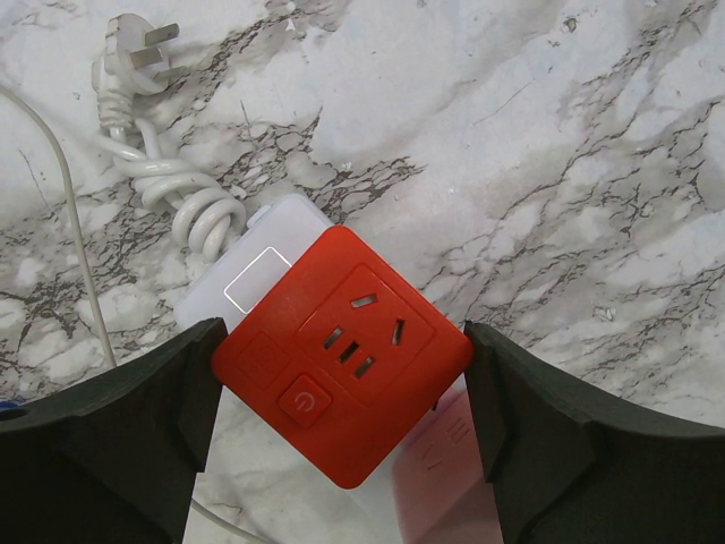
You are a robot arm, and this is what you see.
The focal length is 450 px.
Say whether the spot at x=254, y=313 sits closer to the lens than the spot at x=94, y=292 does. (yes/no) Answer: yes
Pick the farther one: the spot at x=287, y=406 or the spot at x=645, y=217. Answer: spot at x=645, y=217
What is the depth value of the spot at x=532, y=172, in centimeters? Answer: 22.0
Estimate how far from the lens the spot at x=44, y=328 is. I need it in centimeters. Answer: 22.1
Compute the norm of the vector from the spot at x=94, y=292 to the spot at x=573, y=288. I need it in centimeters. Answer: 24.0
